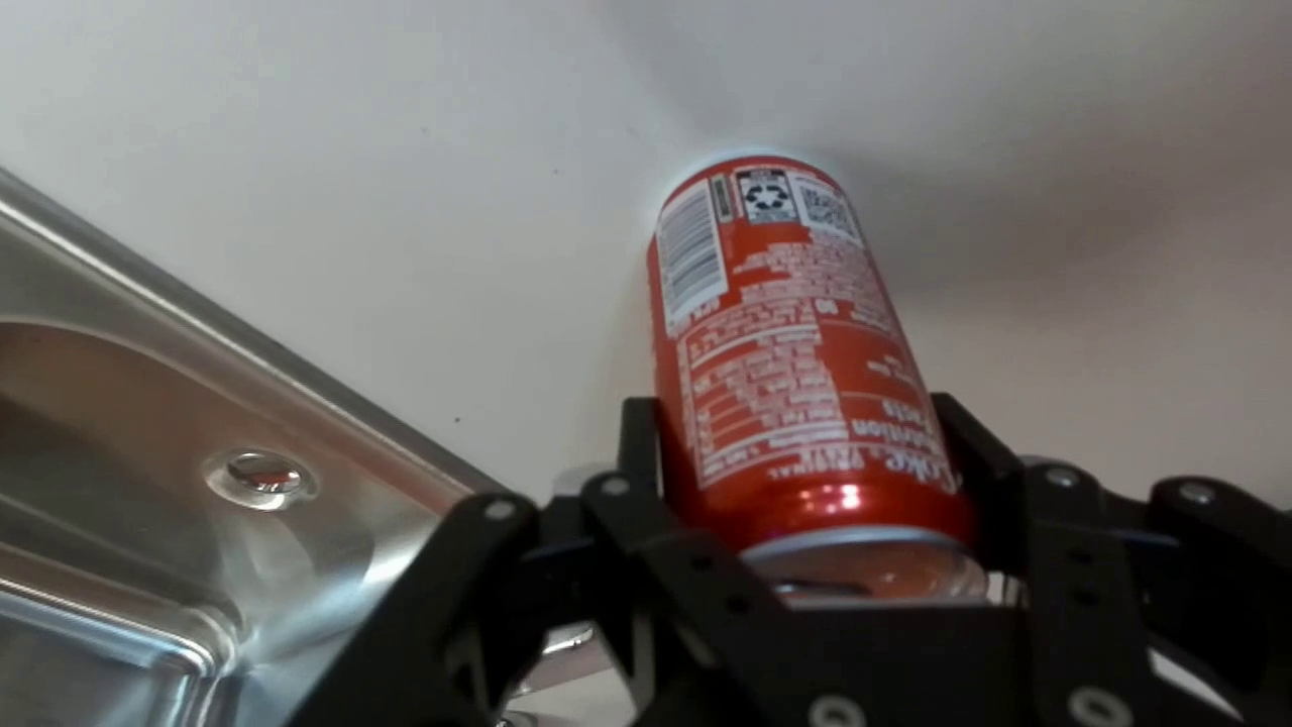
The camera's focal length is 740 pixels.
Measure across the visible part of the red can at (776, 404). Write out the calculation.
Physical size ≈ 5.3 cm
Edge pixels: (662, 449), (911, 353)
Size in the image = √((911 - 662)² + (449 - 353)²) = 267 px
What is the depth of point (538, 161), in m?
0.18
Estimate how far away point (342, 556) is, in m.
0.52
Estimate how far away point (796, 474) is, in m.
0.12
